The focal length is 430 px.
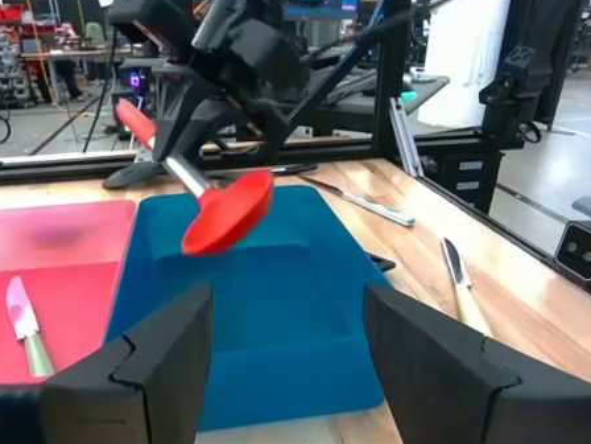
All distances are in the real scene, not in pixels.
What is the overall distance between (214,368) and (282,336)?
0.13 meters

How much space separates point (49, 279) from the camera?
16.90 inches

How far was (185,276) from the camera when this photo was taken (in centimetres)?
44.4

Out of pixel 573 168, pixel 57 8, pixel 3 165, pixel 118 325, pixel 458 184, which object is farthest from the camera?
pixel 57 8

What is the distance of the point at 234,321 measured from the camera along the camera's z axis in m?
0.39

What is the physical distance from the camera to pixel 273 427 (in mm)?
282

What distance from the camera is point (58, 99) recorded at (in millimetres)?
3694

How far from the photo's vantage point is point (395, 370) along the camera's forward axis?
91mm

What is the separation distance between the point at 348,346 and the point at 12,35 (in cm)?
443.6

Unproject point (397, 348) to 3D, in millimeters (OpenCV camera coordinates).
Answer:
(20, 26, 89)

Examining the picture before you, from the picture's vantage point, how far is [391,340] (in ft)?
0.30

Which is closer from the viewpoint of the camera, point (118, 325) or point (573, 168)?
point (118, 325)

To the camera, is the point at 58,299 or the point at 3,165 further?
the point at 3,165

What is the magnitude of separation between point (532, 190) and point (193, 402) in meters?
2.71

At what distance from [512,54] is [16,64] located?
4144mm

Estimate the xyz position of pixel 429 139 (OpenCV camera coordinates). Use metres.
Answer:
(0.250, -0.156, 0.838)

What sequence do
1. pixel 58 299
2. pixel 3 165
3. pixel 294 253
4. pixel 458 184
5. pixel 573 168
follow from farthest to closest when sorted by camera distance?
1. pixel 573 168
2. pixel 458 184
3. pixel 3 165
4. pixel 294 253
5. pixel 58 299

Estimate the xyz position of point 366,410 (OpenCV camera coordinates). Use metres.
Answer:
(0.047, 0.129, 0.297)

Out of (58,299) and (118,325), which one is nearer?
(118,325)

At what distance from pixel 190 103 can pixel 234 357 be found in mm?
203

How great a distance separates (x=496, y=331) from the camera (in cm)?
36.9

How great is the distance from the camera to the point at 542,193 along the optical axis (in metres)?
2.43

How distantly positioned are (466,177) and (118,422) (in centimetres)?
89.5
